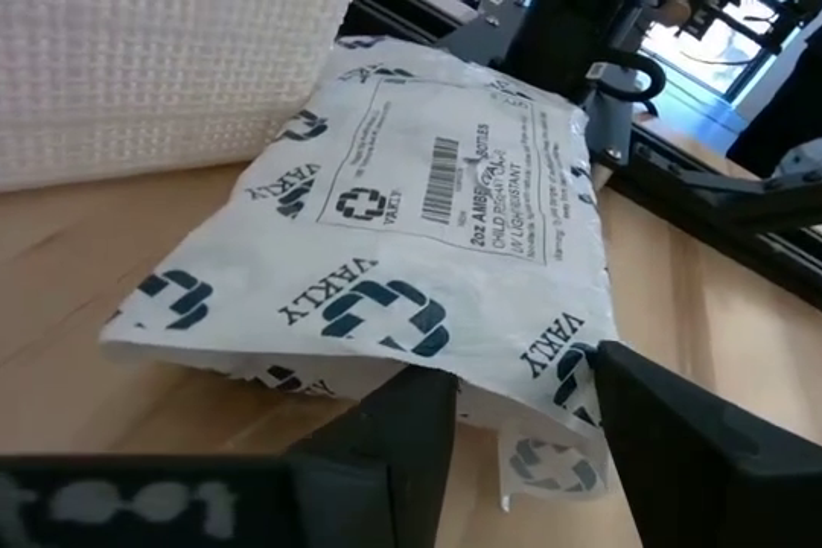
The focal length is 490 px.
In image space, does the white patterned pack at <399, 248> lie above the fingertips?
Yes.
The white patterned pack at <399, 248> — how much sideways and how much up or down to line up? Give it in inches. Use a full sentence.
Centering the claw on the white patterned pack at <399, 248> means moving it 1.2 inches left and 0.9 inches up.
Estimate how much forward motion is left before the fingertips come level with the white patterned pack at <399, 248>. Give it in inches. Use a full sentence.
The approach depth from the fingertips to the white patterned pack at <399, 248> is about 0.6 inches.
